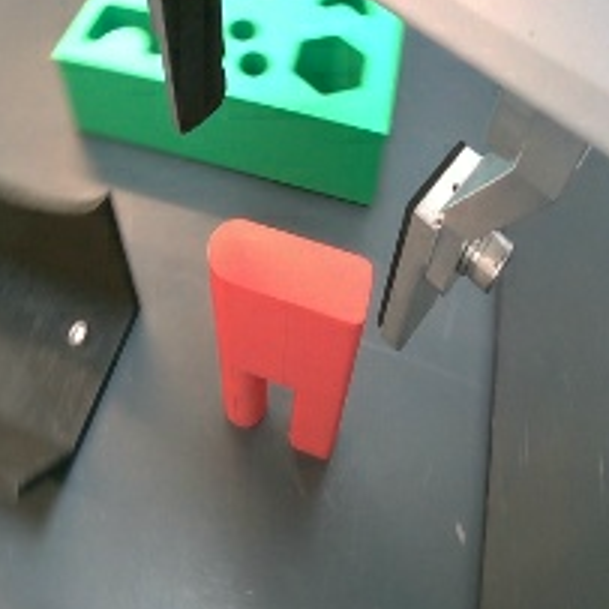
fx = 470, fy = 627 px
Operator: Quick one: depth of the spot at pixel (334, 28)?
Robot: 33.4cm
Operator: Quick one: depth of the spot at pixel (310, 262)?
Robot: 17.8cm
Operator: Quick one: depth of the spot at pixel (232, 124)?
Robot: 31.0cm
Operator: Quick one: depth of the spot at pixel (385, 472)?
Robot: 25.1cm
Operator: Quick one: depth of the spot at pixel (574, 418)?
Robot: 22.8cm
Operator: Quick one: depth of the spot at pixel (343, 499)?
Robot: 24.3cm
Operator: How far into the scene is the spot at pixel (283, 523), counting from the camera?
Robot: 23.5cm
